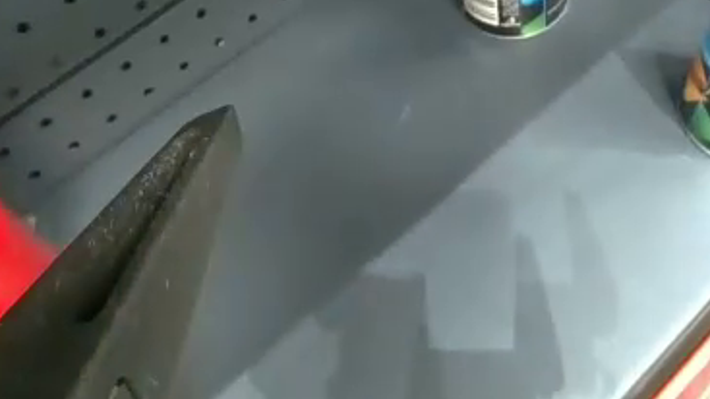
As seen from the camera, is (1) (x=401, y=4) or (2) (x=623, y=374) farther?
(1) (x=401, y=4)

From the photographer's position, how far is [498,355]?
270 mm

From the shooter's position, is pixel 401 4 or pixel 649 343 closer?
pixel 649 343

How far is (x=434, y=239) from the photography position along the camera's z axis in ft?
0.977

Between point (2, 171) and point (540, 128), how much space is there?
272mm

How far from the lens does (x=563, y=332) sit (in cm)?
27.0

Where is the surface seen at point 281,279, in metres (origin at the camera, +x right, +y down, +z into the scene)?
(-0.032, 0.037, 0.300)

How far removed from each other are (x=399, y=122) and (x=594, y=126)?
0.101 m

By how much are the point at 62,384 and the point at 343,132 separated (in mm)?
261

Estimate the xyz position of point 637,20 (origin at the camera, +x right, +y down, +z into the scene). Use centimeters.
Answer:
(16.1, -10.2, 33.8)

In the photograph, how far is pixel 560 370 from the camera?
0.263m

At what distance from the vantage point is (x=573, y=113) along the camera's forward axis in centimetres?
31.6

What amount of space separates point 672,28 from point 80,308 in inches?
13.49

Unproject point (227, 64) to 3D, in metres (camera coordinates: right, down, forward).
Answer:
(-0.071, -0.076, 0.365)

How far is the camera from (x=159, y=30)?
0.335 metres

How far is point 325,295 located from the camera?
0.964ft

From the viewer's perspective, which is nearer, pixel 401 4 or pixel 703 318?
pixel 703 318

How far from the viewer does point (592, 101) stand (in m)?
0.317

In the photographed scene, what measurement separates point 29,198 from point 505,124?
253 mm

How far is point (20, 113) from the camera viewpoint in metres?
0.323

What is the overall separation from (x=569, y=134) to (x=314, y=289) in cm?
14.8
